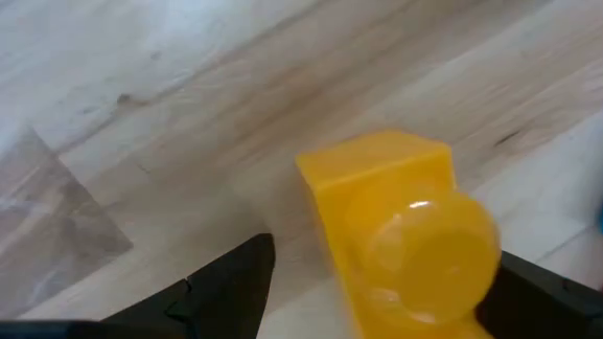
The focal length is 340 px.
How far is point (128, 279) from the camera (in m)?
0.100
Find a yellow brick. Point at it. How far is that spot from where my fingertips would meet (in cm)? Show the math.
Where the fingertips would meet: at (367, 250), depth ≈ 11.0 cm
Yellow brick: at (402, 246), depth ≈ 6.1 cm
Ahead = object depth − fingertip depth = 6.1 − 11.0 = -4.9 cm
Right of the fingertips ≈ 0.2 cm
Down from the fingertips ≈ -0.9 cm
Straight-line distance = √(ahead² + right² + down²) = √((-4.9)² + 0.2² + (-0.9)²) = 5.0 cm
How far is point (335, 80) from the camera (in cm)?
9.5
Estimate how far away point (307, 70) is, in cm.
9.3
